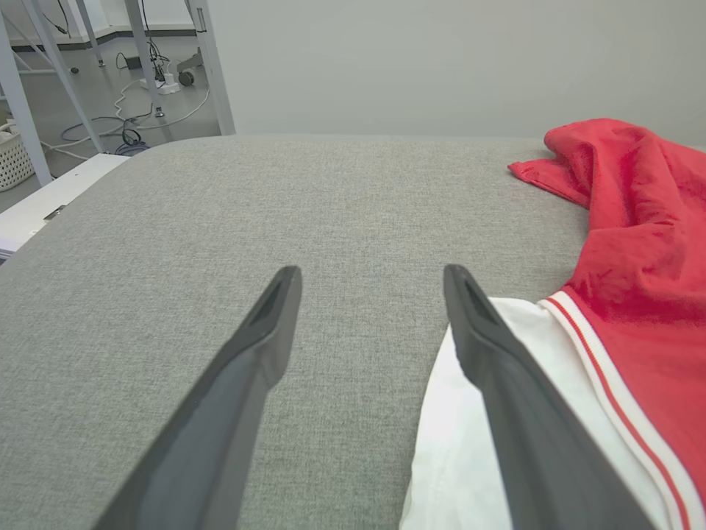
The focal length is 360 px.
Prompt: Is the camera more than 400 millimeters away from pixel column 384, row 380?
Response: No

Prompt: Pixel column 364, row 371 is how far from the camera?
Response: Somewhere near 186 millimeters.

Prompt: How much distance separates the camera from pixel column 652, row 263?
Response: Close to 187 millimeters.

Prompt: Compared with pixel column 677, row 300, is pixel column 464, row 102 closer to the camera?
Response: No

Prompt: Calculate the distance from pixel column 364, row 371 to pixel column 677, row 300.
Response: About 174 millimeters apart.

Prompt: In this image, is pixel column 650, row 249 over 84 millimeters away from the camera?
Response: Yes

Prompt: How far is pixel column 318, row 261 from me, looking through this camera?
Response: Around 242 millimeters.

